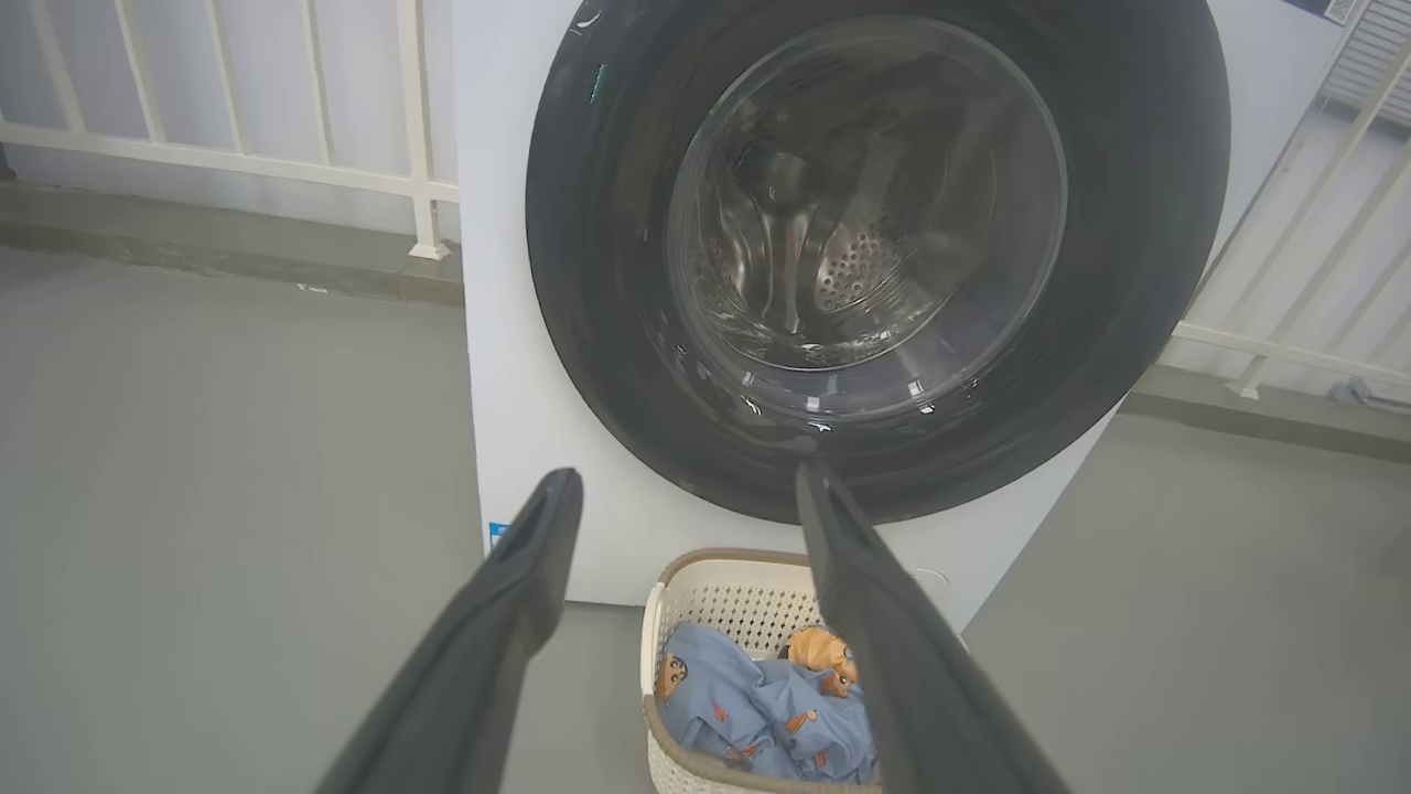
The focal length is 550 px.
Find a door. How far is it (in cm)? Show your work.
Location: (595, 275)
Opposite edges: (530, 261), (1203, 261)
Apparent size = 1203 - 530 = 673 px
Real size ~ 46.0 cm
Distance from the camera = focal length * real size / apparent size = 550 * 46.0 / 673 = 37.6 cm
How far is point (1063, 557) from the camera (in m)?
0.837
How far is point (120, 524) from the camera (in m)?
0.573
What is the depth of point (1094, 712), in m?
0.608
